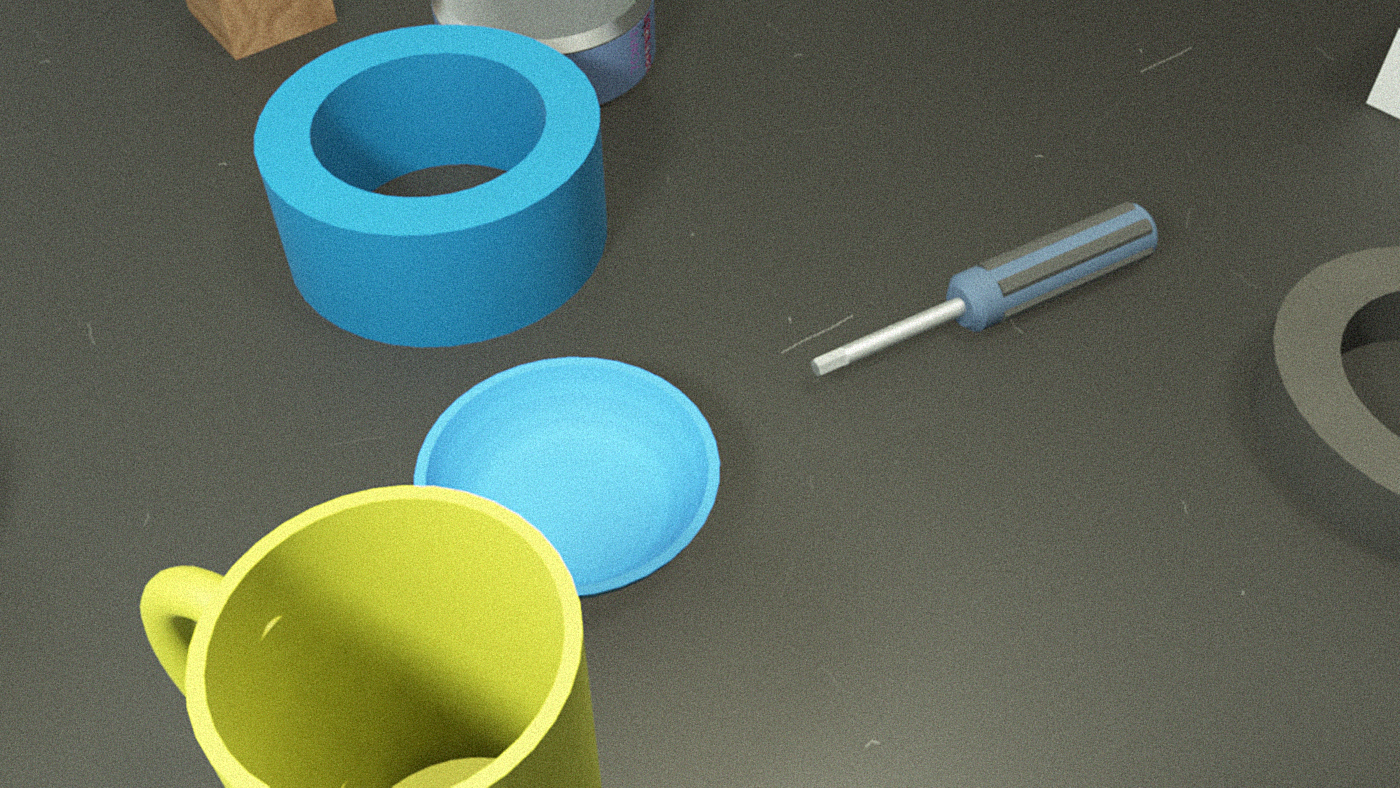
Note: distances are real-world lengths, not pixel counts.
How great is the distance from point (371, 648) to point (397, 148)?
24.5 cm

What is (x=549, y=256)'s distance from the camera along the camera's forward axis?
1.416 ft

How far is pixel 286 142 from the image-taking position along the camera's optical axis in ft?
1.417

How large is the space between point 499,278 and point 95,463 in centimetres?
13.2

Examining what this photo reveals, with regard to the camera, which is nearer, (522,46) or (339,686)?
(339,686)

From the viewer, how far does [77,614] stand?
371 mm

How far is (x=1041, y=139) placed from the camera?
0.510 m

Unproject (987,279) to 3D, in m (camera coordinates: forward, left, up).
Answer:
(0.430, -0.091, 0.036)

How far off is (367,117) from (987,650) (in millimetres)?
274

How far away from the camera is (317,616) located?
0.273 metres

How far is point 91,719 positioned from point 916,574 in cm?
22.2

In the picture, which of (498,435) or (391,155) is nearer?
(498,435)

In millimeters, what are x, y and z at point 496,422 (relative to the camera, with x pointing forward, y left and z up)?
(401, 60, -8)

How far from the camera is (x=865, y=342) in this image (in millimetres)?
421

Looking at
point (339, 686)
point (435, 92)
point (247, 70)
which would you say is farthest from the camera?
point (247, 70)

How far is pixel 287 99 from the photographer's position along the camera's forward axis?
0.447 meters

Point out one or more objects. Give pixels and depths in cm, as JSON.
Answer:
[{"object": "mug", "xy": [385, 650], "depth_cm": 29.5}]

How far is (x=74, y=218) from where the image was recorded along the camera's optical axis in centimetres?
48.0
